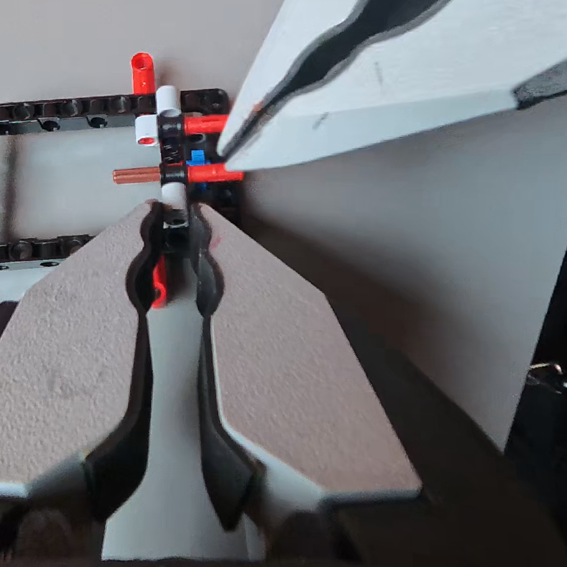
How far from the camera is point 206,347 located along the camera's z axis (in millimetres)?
87

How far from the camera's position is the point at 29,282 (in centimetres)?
14.9

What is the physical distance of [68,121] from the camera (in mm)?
153

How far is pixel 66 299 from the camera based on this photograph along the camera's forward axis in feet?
0.292
